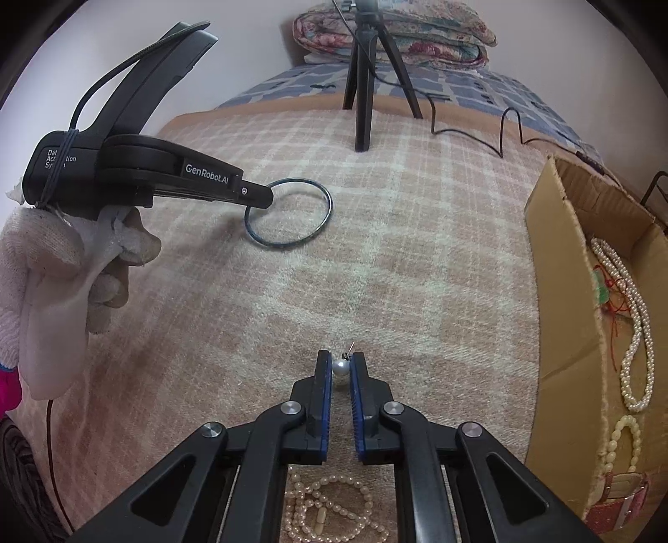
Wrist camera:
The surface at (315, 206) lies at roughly 19.8 cm from the camera.
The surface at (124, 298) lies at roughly 10.0 cm from the camera.
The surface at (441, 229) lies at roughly 17.2 cm from the camera.
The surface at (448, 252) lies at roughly 16.1 cm from the camera.
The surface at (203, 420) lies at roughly 12.0 cm from the camera.
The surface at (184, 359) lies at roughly 14.0 cm from the camera.
